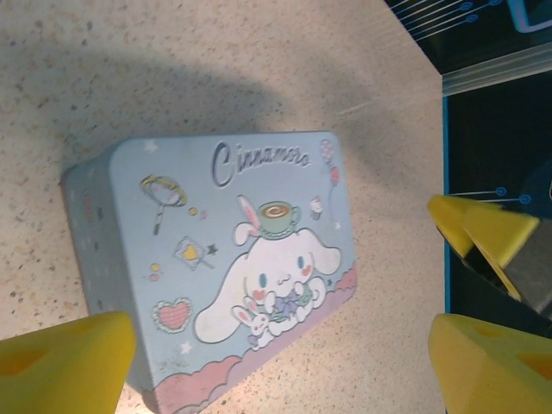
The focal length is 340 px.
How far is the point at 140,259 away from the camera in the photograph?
5.47 inches

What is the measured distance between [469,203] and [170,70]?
0.922ft

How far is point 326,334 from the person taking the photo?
35.9cm

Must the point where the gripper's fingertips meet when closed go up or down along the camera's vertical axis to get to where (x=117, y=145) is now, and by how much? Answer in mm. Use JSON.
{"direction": "up", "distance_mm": 59}

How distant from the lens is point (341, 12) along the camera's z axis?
420mm

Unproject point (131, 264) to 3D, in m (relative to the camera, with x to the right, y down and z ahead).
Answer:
(-0.059, 0.024, 0.136)

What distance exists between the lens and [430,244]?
2.009ft

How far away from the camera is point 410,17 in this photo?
58.2cm

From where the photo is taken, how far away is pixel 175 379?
148mm

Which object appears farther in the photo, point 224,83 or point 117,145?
point 224,83

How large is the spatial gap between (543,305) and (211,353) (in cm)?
19.5

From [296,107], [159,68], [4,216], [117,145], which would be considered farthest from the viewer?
[296,107]

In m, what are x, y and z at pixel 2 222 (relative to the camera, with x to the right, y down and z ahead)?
(-0.136, 0.008, 0.165)

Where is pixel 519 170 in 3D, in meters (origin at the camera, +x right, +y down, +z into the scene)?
(0.484, -0.072, 0.660)

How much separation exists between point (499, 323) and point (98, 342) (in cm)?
76.8

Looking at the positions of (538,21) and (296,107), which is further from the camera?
(538,21)

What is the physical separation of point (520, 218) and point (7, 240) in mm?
284

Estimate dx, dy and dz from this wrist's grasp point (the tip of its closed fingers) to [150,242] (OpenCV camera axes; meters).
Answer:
(-0.055, -0.019, 0.049)

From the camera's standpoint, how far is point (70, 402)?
0.07m

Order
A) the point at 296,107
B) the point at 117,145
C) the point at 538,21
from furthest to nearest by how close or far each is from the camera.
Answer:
the point at 538,21 > the point at 296,107 > the point at 117,145

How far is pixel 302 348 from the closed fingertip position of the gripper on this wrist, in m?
0.26

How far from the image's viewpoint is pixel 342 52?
0.42 m

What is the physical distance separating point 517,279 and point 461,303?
573mm

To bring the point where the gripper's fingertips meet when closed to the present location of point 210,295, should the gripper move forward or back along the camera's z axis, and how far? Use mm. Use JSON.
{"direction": "forward", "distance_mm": 71}

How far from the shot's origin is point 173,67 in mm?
240

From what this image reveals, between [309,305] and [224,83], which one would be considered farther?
[224,83]

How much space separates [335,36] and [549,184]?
1.704ft
